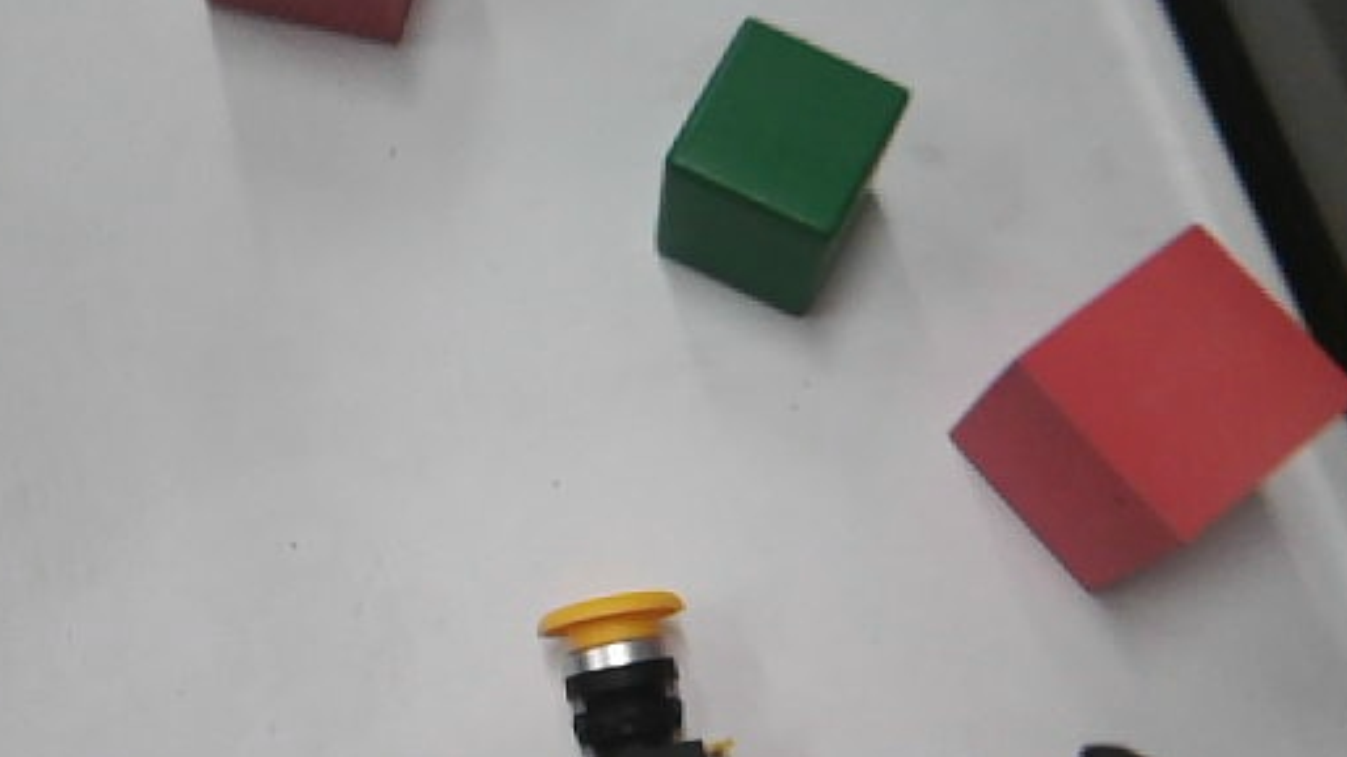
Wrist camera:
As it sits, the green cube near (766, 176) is 5.0 cm tall.
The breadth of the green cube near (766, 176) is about 4.7 cm.
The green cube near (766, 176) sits 31.5 cm from the camera.
